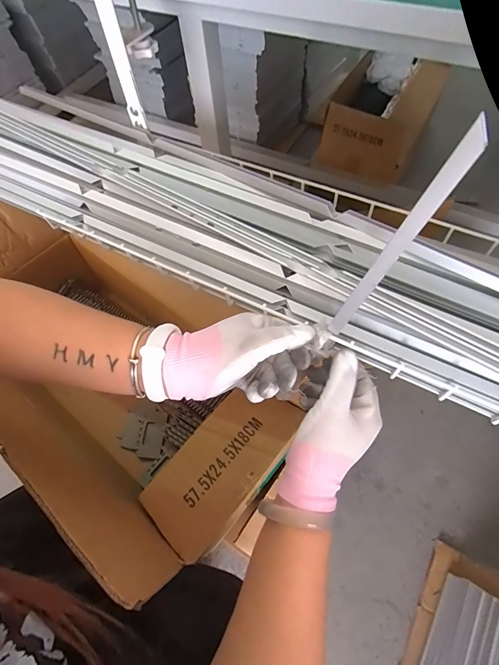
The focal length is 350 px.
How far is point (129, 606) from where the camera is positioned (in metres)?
0.297

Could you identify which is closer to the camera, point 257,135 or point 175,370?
point 175,370

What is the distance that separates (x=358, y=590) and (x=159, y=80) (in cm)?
152.5

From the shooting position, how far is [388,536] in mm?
724

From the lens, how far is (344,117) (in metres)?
0.945

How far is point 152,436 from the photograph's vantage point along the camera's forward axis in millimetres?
651

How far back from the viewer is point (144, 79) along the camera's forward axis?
1152 mm

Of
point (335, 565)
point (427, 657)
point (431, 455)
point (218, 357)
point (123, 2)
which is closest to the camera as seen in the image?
point (218, 357)

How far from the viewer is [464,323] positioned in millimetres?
311

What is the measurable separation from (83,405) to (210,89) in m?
0.615

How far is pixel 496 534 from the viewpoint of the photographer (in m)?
0.712

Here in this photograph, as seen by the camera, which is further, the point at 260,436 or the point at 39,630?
the point at 260,436

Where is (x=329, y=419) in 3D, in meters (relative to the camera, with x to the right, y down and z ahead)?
(0.068, 0.074, 0.295)

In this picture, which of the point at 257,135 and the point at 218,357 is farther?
the point at 257,135

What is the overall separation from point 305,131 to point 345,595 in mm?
1455

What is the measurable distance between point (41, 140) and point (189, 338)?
39.8 centimetres

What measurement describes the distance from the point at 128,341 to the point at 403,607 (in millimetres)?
754

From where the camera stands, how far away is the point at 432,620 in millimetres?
640

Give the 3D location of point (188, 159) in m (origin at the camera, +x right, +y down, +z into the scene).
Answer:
(-0.077, -0.218, 0.437)

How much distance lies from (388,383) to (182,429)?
1.701 ft

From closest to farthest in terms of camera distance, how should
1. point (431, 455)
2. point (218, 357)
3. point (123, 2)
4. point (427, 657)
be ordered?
point (218, 357)
point (123, 2)
point (427, 657)
point (431, 455)

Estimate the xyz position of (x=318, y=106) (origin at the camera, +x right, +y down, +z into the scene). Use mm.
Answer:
(272, -893, 1369)

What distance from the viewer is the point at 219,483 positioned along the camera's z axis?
463mm
